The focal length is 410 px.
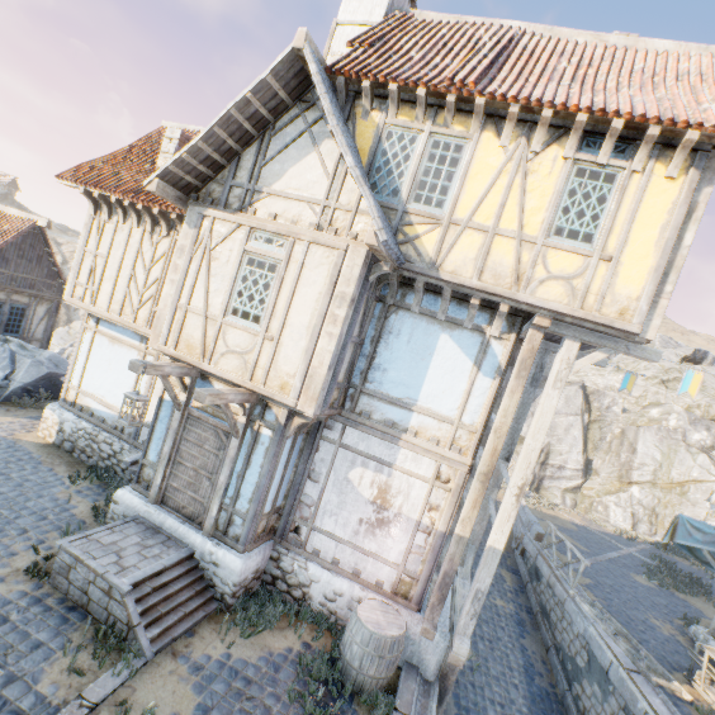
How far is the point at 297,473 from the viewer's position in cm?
827

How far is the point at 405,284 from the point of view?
7923mm

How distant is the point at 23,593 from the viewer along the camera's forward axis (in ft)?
20.9

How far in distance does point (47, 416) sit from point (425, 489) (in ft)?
35.9

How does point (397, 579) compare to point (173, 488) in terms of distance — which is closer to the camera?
point (397, 579)

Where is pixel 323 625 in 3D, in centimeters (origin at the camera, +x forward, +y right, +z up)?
(766, -65, -522)

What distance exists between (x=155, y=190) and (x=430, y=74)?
18.2 feet

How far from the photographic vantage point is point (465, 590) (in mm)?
8710

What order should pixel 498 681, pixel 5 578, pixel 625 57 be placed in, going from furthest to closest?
1. pixel 498 681
2. pixel 625 57
3. pixel 5 578

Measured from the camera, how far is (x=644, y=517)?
30471 millimetres

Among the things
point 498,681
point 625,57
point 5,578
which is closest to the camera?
point 5,578

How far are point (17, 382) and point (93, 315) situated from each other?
15.6 feet

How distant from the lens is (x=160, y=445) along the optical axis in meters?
8.43

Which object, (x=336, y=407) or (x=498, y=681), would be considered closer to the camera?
(x=336, y=407)

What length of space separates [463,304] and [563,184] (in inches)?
97.1

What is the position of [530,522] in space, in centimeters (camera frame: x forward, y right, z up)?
(1699, 742, -712)

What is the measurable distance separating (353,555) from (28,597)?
5.35 meters

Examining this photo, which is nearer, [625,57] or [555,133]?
[555,133]

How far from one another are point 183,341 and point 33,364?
9705 millimetres

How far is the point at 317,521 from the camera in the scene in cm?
813

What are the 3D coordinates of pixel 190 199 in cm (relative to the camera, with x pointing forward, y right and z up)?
(860, -345, 325)

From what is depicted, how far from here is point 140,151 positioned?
11834 mm

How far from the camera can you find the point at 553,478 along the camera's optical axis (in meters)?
37.3
